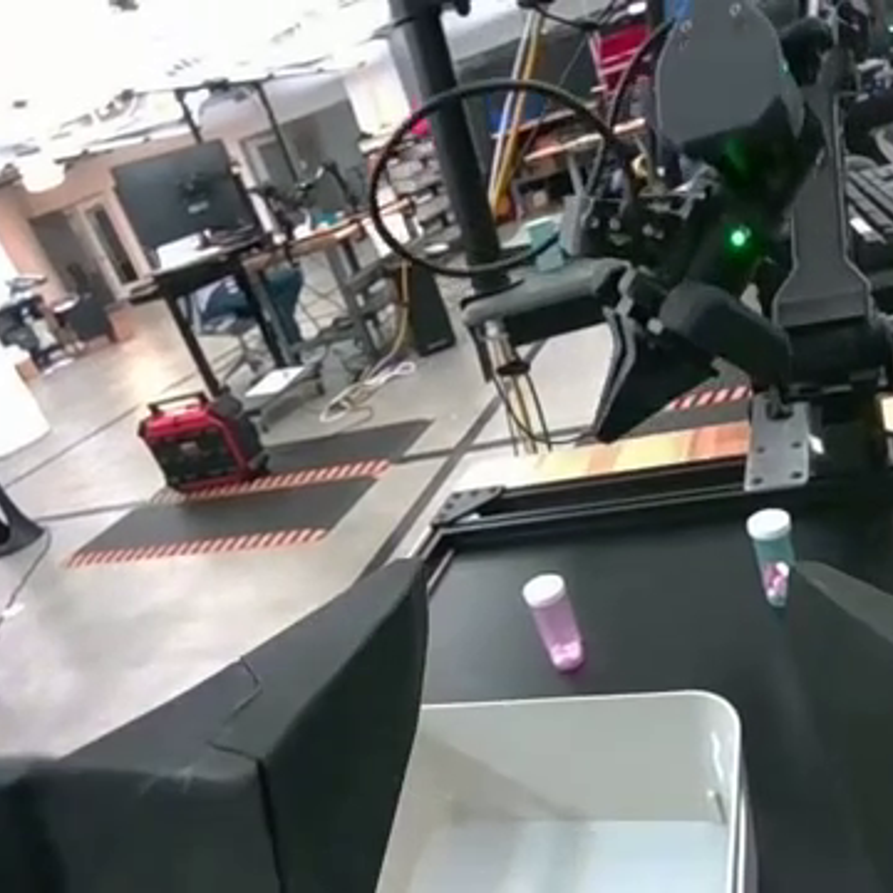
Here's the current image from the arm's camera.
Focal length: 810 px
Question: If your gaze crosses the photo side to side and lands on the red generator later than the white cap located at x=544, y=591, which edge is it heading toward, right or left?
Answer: Left.

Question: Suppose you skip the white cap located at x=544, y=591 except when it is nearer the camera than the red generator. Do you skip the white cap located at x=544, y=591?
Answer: No.

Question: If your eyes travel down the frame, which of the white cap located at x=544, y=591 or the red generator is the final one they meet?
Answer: The white cap.

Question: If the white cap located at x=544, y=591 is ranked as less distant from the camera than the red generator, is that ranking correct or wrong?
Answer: Correct.

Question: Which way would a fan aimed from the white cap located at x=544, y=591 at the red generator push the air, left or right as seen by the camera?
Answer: Left.

